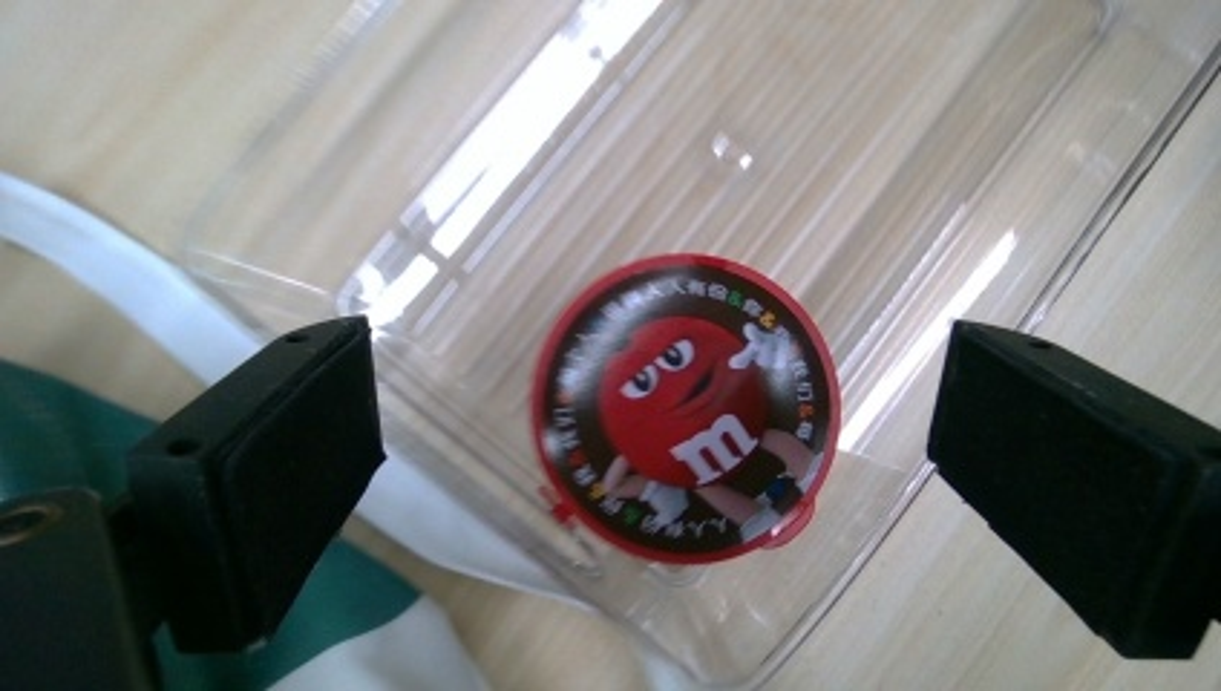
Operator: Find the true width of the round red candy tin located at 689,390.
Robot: 0.061 m
